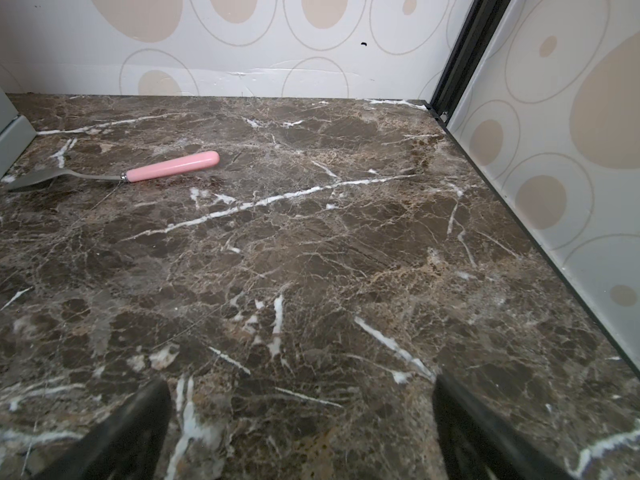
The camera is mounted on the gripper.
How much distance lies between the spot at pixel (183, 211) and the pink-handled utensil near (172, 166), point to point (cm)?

From the spot at pixel (183, 211) to the pink-handled utensil near (172, 166) it is 4.5 cm.

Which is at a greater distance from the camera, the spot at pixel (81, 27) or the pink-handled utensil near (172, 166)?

Checking the spot at pixel (81, 27) against the pink-handled utensil near (172, 166), the farther from the camera turns out to be the spot at pixel (81, 27).

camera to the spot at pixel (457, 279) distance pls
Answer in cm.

Measured from the camera, the spot at pixel (457, 279) is 22.1 cm away.

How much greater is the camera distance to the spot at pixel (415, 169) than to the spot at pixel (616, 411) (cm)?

The offset in depth of the spot at pixel (415, 169) relative to the spot at pixel (616, 411) is 12.5 cm.

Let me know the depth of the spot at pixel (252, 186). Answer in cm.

The range from the camera to the spot at pixel (252, 186) is 25.4 cm.

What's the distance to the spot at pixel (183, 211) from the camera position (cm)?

Along the camera's viewing axis, the spot at pixel (183, 211) is 22.4 cm out.

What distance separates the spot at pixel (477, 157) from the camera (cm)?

The spot at pixel (477, 157) has a depth from the camera of 41.4 cm.

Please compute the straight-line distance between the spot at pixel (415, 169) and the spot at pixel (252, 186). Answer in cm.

The vector from the spot at pixel (415, 169) to the spot at pixel (252, 186) has a length of 17.8 cm.

